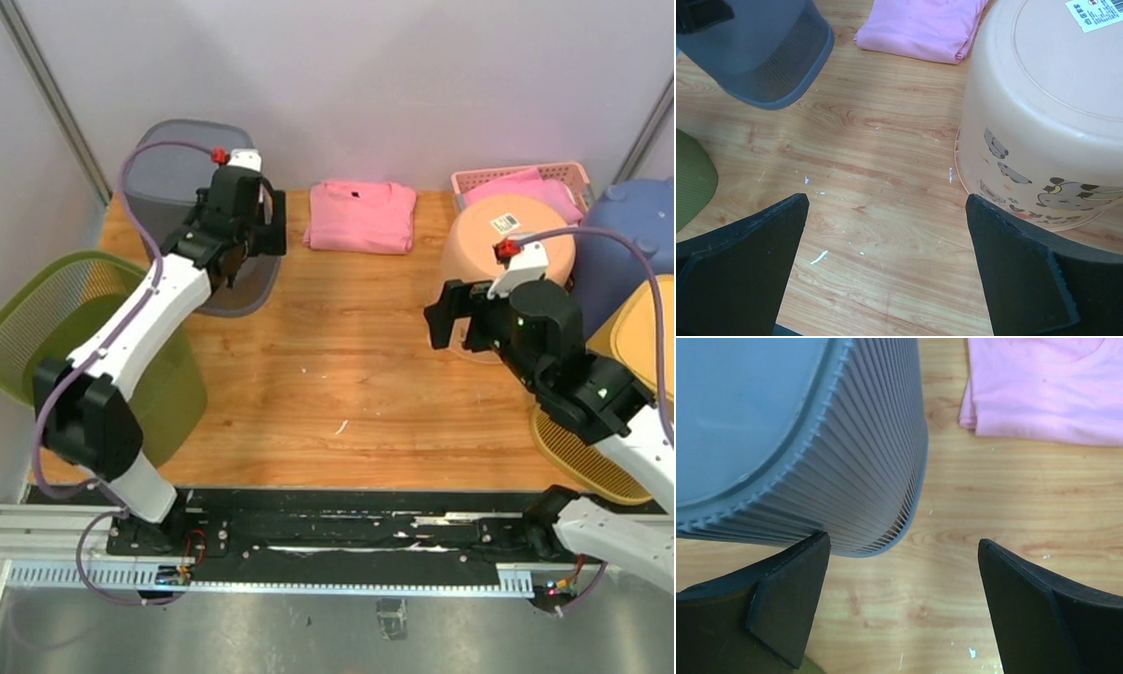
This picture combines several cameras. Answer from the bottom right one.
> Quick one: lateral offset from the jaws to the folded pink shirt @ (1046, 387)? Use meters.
0.188 m right
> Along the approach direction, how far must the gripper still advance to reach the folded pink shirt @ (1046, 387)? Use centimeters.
28.3 cm
